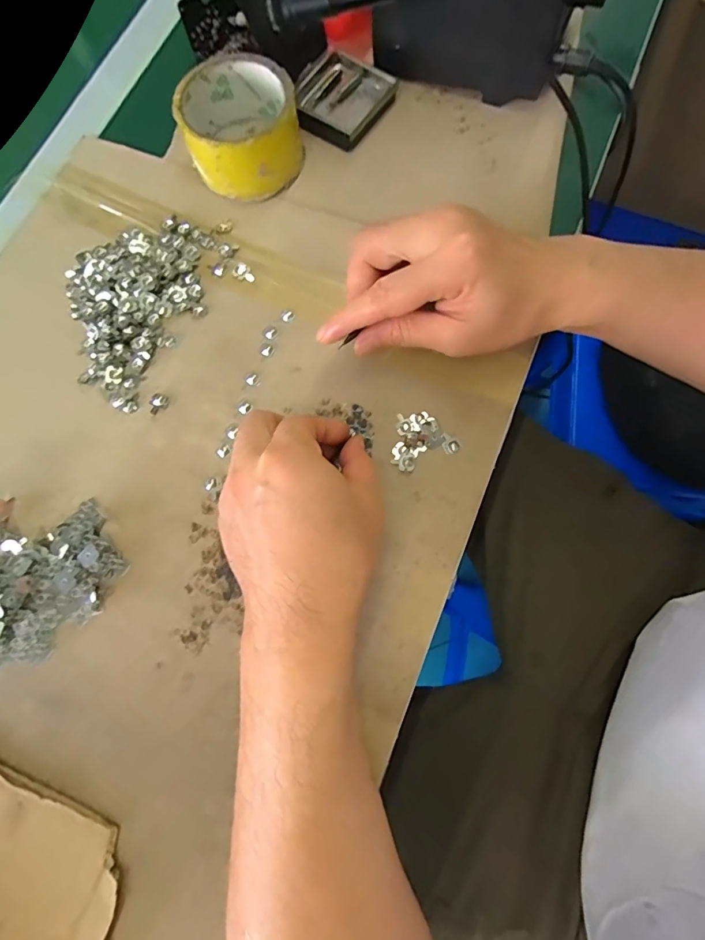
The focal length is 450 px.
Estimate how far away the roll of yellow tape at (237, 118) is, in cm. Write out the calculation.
Endpoints: (237, 53), (238, 200)
Actual span ≈ 11.2 cm
Apparent span = sqrt((238 - 237)^2 + (200 - 53)^2) = 147 px
Distance from the camera = focal length * actual span / apparent span = 450 * 11.2 / 147 = 34.3 cm
